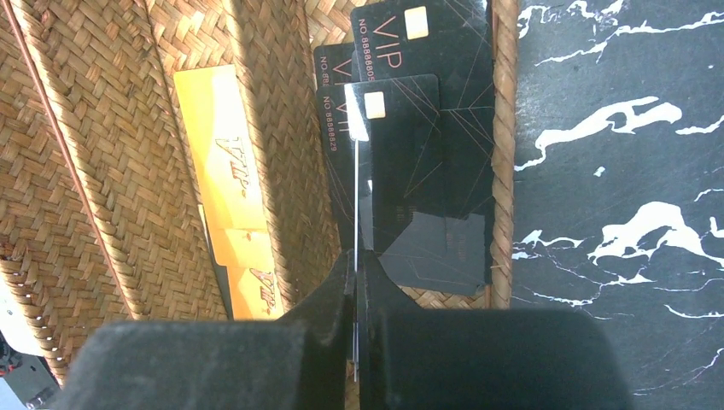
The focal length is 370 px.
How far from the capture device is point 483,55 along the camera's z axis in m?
0.145

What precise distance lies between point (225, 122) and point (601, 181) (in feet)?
0.586

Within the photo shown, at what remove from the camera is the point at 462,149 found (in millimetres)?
160

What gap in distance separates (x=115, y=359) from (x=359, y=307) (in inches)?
2.39

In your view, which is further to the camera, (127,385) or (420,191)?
(420,191)

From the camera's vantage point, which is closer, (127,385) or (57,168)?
(127,385)

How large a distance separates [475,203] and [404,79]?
6.3cm

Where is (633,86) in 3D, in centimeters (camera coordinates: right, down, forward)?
(10.6, -4.8, 14.4)

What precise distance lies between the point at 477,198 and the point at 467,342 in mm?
142

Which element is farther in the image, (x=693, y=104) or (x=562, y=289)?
(x=562, y=289)

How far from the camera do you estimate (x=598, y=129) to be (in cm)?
15.2

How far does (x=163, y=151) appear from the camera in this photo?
0.194 meters

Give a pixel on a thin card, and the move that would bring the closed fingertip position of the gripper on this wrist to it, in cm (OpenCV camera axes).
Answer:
[355,171], offset (0.5, -3.5, 2.4)

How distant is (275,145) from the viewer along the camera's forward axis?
0.136 m

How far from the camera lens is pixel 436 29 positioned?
5.75 inches

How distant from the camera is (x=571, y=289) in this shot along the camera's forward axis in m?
0.181

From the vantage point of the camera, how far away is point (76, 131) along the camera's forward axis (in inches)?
5.86

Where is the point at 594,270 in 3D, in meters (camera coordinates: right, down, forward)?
(0.110, 0.029, 0.175)

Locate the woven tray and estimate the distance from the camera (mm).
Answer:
[93,163], 156 mm
